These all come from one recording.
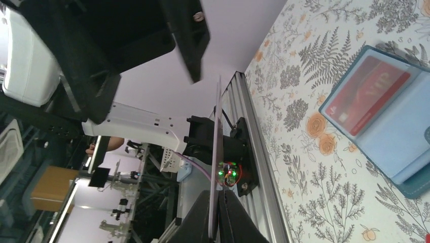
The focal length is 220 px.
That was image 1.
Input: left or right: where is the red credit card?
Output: Right
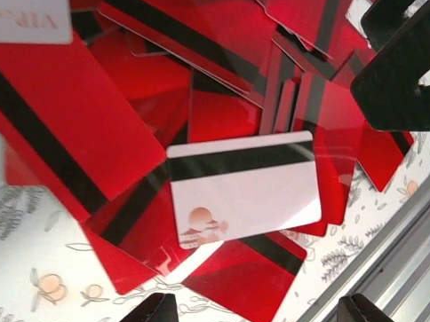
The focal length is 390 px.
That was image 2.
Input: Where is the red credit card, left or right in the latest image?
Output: Left
